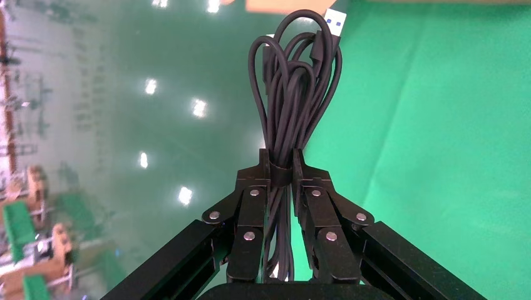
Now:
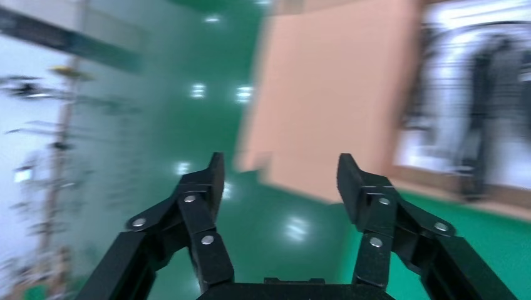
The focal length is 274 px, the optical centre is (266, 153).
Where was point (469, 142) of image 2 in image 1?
out of view
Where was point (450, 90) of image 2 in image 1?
out of view
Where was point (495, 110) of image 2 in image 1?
out of view
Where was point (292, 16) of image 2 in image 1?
out of view
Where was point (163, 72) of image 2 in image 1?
out of view
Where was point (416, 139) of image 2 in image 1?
out of view
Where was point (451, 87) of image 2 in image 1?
out of view
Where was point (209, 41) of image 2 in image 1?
out of view
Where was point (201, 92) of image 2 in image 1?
out of view
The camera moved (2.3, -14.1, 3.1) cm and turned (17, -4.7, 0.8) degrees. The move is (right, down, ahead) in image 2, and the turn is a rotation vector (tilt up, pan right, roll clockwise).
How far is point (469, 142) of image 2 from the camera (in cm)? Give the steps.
Same point in image 1: out of view, so can't triangulate
Depth ~ 28.1 cm
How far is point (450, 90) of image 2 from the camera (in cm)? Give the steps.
Same point in image 1: out of view, so can't triangulate
Depth ~ 29.7 cm
